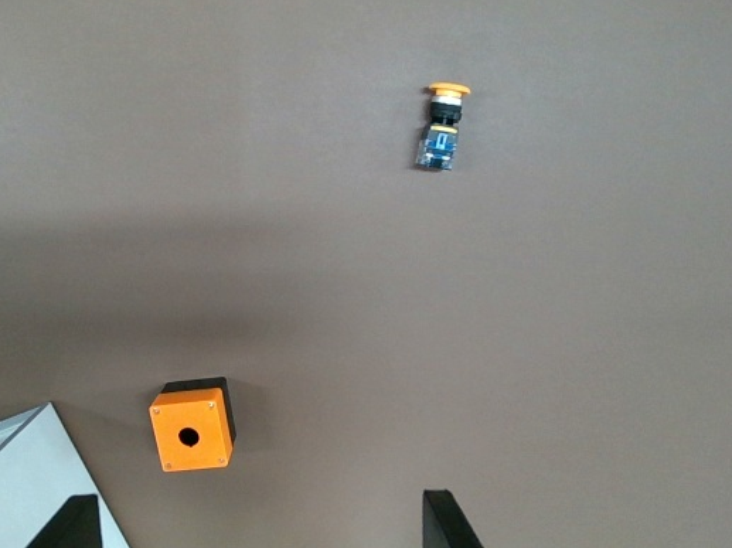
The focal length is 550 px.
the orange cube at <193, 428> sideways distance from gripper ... 3.7 inches left.
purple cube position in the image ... Not in frame.
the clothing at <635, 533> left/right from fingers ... No clothing in this image.
